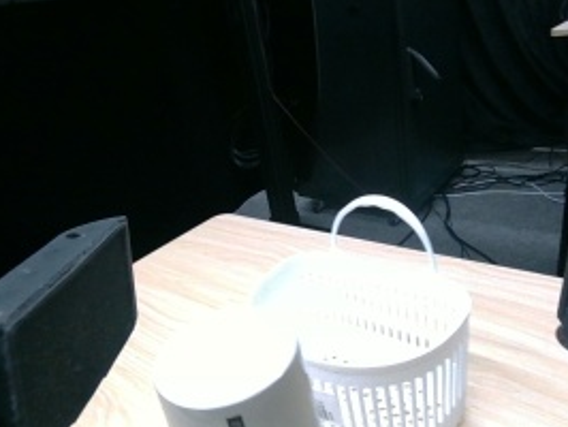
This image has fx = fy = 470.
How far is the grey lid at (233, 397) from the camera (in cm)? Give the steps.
Physical size ~ 5.1 cm
Opposite edges: (166, 414), (307, 379)
Size in the image = sqrt((307 - 166)**2 + (414 - 379)**2) = 145 px
Depth = focal length * physical size / size in the image = 470 * 5.1 / 145 = 16.5 cm
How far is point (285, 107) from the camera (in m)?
1.957
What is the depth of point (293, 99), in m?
1.935
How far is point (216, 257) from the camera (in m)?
0.636
